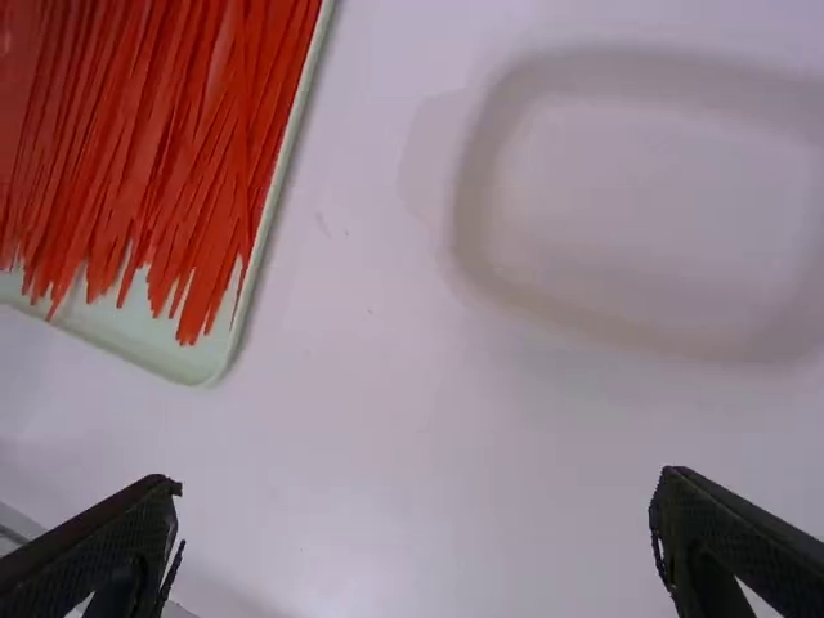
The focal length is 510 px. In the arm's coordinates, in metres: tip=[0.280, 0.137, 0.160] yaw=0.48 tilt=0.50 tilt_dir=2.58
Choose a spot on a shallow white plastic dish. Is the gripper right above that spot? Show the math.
Shallow white plastic dish: at (126, 331)
Where the gripper would land: (511, 369)
Gap right in the image ≈ -0.263 m
Gap up in the image ≈ 0.020 m
Image right, in the arm's axes = (cos(yaw), sin(yaw)) = (cos(0.48), sin(0.48)) = (0.887, 0.462)
Image up, in the arm's axes = (-sin(yaw), cos(yaw)) = (-0.462, 0.887)
Move = gap right × image right + gap up × image up = -0.263 × (0.887, 0.462) + 0.020 × (-0.462, 0.887) = (-0.243, -0.104) m
New position = tip + move = (0.280, 0.137) + (-0.243, -0.104) = (0.037, 0.033) m
Length of the move = √((-0.243)² + (-0.104)²) = 0.264 m
Lined up (within 0.02 m)? 0.264 ≥ 0.02, so no
